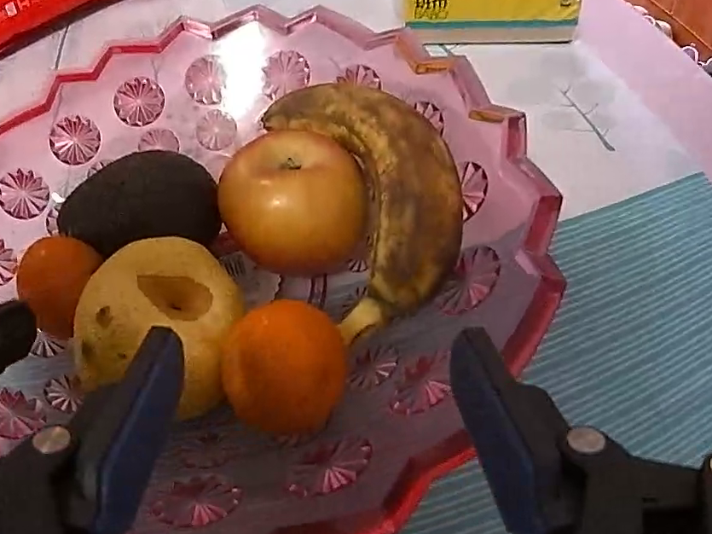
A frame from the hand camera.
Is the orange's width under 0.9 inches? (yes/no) No
